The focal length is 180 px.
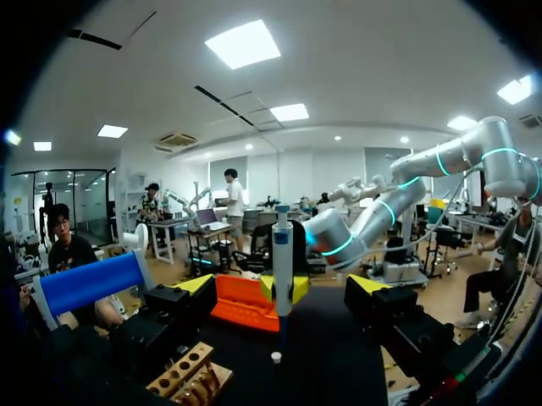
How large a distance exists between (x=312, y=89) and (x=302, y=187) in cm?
324.8

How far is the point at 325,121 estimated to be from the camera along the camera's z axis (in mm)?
3308

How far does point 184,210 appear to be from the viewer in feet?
8.640

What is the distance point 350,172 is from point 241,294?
16.140 ft

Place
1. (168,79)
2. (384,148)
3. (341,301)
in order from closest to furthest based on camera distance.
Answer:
(341,301), (168,79), (384,148)

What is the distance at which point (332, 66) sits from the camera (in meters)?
1.517

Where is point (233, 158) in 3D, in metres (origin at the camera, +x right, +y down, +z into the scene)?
(-1.556, -1.798, 5.777)

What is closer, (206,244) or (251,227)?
(206,244)

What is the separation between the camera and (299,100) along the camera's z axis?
2446 millimetres

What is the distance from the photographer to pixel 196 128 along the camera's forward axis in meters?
3.158

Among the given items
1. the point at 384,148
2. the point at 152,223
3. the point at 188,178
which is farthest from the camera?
the point at 188,178

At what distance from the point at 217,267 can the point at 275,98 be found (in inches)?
107.23

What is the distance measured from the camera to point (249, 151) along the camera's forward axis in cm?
512.6

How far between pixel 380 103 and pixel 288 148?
3136 mm

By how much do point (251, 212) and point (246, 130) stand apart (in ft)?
7.953

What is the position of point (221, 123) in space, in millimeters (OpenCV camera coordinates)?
(-1136, -1743, 3101)

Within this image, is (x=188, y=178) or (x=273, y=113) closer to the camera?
(x=273, y=113)

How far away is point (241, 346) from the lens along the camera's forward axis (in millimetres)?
358

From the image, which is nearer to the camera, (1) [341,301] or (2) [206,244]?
(1) [341,301]

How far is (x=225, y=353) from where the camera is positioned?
326 millimetres

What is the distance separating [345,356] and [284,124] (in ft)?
12.751

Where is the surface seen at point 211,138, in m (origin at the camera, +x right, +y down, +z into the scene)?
(-1.673, -1.808, 3.946)

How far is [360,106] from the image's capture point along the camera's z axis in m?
2.499
